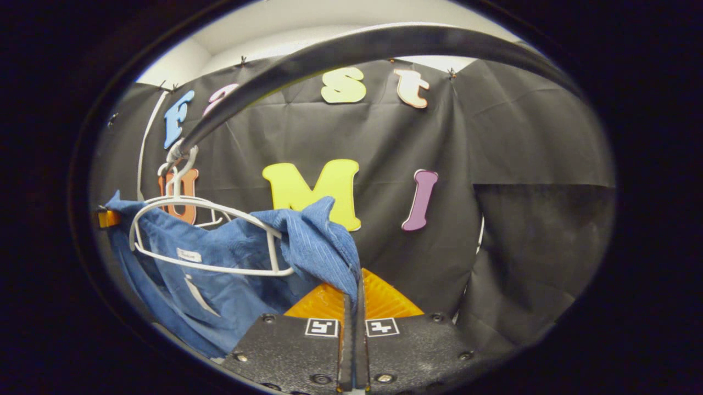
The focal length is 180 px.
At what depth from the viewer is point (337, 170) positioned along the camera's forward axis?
0.619 meters

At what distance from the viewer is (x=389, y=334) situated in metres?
0.052

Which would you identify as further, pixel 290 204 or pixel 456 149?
pixel 456 149

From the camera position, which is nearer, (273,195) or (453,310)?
(273,195)

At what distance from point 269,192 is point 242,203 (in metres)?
0.122

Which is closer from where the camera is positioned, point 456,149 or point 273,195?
point 273,195

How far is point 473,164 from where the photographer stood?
66.0 centimetres

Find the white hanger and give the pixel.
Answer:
(208, 236)

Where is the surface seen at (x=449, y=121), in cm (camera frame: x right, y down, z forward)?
(49.6, -46.8, 71.7)

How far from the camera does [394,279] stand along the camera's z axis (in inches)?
26.66

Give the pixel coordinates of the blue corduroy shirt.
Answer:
(319, 241)

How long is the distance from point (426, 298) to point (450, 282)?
0.145 metres

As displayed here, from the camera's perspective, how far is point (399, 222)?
2.161 ft

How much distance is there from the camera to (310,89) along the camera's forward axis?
0.588 m

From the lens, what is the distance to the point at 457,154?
695 mm

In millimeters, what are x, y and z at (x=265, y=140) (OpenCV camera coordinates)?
(-324, -263, 565)

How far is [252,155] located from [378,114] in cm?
53.2

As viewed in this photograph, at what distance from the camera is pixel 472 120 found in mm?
648

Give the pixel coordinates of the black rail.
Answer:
(351, 50)

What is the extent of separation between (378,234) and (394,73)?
2.956 feet
